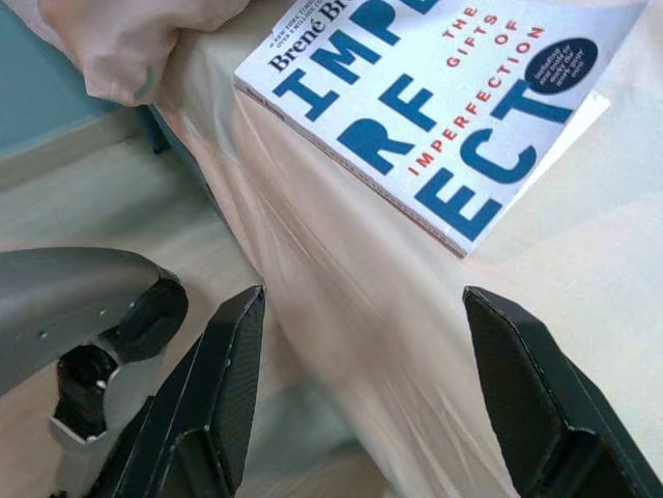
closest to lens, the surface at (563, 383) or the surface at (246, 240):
surface at (563, 383)
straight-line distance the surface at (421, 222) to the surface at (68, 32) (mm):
249
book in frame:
Yes
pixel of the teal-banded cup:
Not in this picture
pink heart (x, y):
Not in the image
